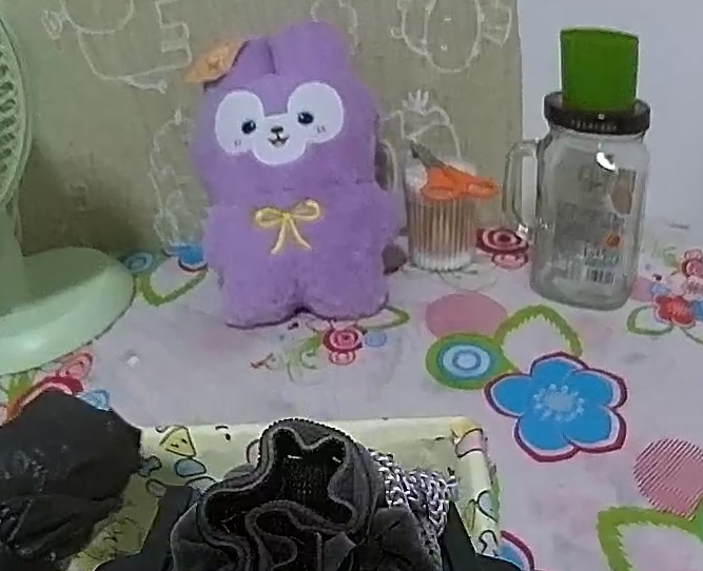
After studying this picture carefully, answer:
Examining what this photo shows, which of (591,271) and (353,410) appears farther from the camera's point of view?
(591,271)

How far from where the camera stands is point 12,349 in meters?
0.435

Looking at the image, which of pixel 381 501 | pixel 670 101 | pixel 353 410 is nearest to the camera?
pixel 381 501

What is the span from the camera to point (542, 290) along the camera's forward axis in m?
0.452

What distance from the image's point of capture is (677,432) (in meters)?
0.326

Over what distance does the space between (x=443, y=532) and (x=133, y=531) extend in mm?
150

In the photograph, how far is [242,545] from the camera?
0.269 feet

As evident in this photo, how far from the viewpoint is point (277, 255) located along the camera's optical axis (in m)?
0.428

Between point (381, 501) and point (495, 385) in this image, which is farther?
point (495, 385)

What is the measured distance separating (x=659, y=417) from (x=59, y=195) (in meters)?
0.527

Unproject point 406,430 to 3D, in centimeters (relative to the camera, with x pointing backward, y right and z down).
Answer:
(-21.6, 1.9, 4.9)

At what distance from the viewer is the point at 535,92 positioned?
1.654 ft

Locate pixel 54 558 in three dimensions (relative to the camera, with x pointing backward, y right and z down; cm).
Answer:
(-14.5, -7.7, 7.1)

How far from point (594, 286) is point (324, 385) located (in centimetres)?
19.6

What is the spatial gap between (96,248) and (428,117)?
33.0 centimetres

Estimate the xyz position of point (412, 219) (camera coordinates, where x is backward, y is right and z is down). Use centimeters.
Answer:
(-48.7, 4.6, -5.0)

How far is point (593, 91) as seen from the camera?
376 mm

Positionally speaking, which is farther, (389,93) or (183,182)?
(183,182)

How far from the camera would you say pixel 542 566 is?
0.264 m

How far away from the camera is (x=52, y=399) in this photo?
0.169 m

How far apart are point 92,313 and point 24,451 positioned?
336 millimetres

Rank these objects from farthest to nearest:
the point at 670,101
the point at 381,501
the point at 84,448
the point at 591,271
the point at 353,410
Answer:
the point at 670,101
the point at 591,271
the point at 353,410
the point at 84,448
the point at 381,501

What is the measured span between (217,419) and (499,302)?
212 millimetres
